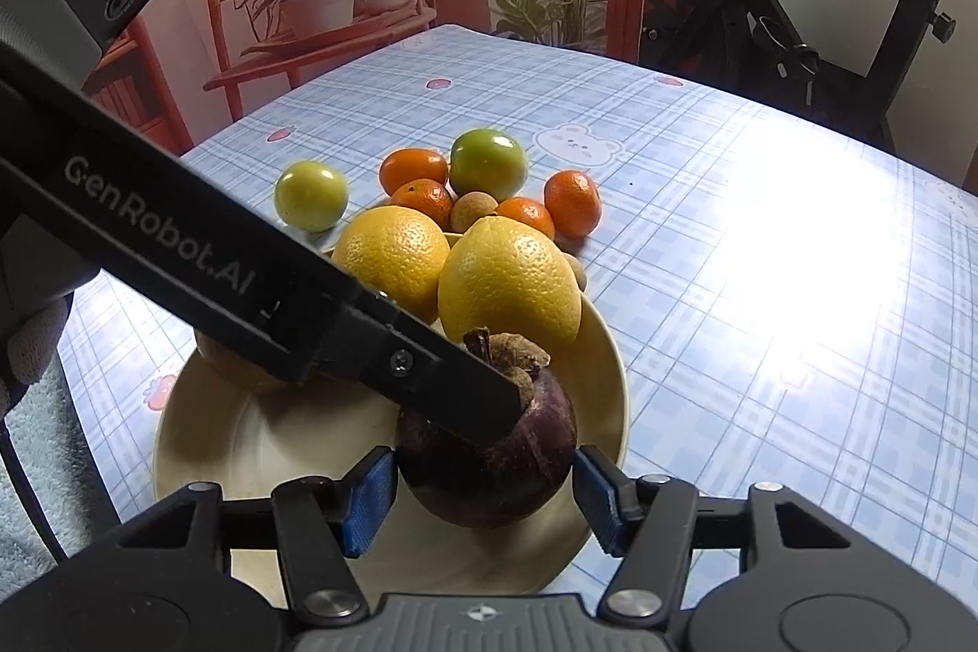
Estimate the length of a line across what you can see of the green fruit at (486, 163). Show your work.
Actual size ≈ 4.6 cm
Edges: (450, 159), (527, 169)
Apparent size = √((527 - 450)² + (169 - 159)²) = 78 px
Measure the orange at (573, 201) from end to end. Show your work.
Actual size ≈ 3.7 cm
Edges: (559, 172), (589, 233)
Apparent size = √((589 - 559)² + (233 - 172)²) = 68 px
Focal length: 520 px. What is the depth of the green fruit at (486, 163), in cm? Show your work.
Depth = focal length × actual size / apparent size = 520 × 4.6 / 78 = 30.7 cm
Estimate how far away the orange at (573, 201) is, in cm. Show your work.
Depth = focal length × actual size / apparent size = 520 × 3.7 / 68 = 28.3 cm
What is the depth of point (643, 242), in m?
0.281
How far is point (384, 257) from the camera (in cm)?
21.4
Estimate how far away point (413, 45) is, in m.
0.584
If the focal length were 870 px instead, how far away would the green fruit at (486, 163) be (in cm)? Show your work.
Depth = focal length × actual size / apparent size = 870 × 4.6 / 78 = 51.3 cm
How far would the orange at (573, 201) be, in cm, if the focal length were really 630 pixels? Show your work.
Depth = focal length × actual size / apparent size = 630 × 3.7 / 68 = 34.3 cm
